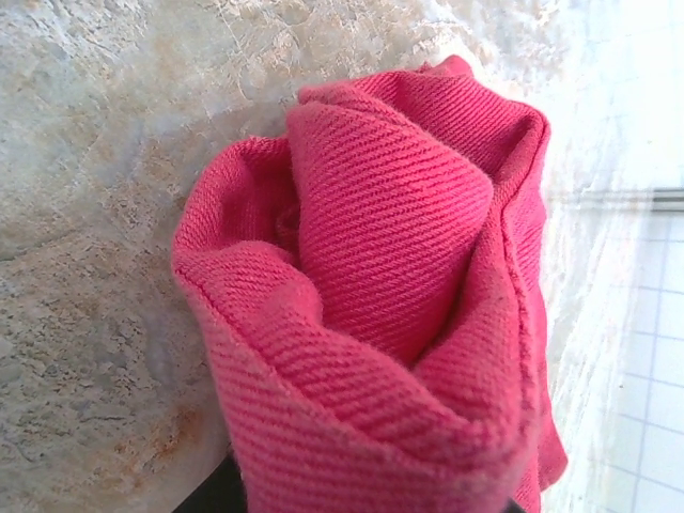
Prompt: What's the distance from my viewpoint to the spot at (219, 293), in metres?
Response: ~0.072 metres

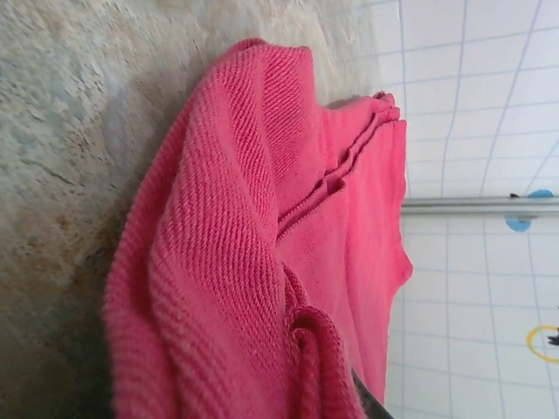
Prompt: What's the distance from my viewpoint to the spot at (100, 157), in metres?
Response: ~0.066 metres

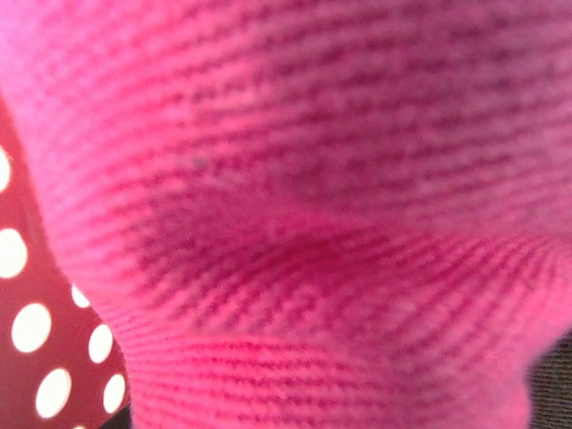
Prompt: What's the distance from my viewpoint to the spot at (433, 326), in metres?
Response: ~0.050 metres

